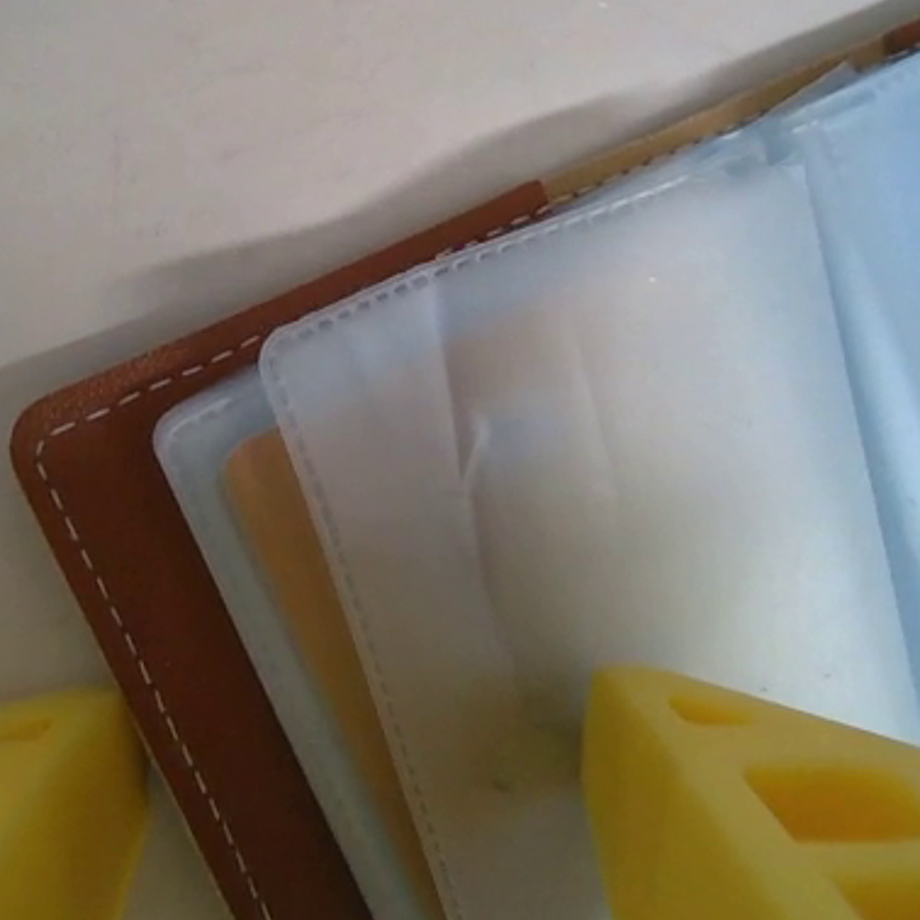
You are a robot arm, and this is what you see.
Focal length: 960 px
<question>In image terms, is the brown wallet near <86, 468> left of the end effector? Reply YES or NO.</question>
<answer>YES.</answer>
